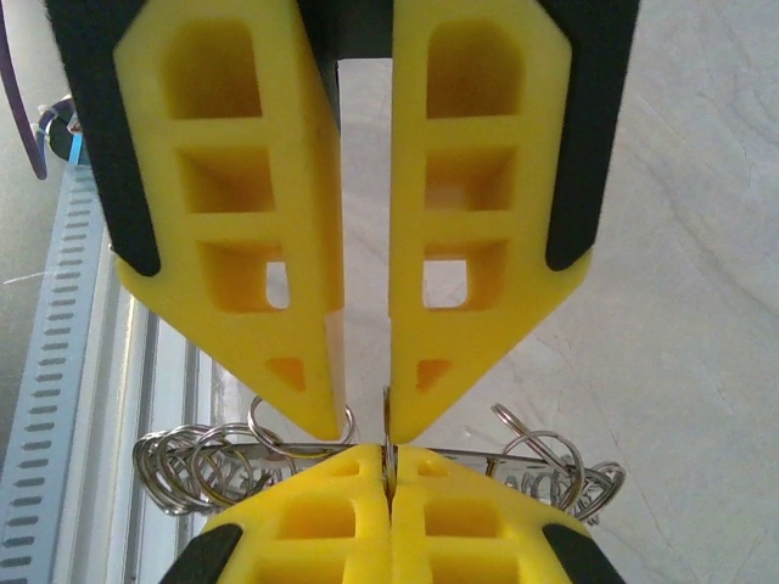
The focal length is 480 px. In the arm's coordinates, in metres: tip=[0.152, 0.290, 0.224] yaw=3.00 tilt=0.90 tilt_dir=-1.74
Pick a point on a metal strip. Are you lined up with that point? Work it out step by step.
Metal strip: pixel (44, 420)
Spot straight below the gripper: (391, 473)
Offset right in the picture: about -0.218 m
Offset up in the picture: about 0.051 m
Picture right, in the arm's axes = (cos(yaw), sin(yaw)) = (cos(3.00), sin(3.00)) = (-0.990, 0.141)
Picture up, in the arm's axes = (-sin(yaw), cos(yaw)) = (-0.141, -0.990)
Move = offset right * picture right + offset up * picture up = -0.218 * (-0.990, 0.141) + 0.051 * (-0.141, -0.990) = (0.209, -0.081) m
Target = tip + move = (0.152, 0.290) + (0.209, -0.081) = (0.361, 0.209) m
Length of the move = sqrt(0.209^2 + (-0.081)^2) = 0.224 m
Lined up (within 0.02 m)? 0.224 >= 0.02, so no
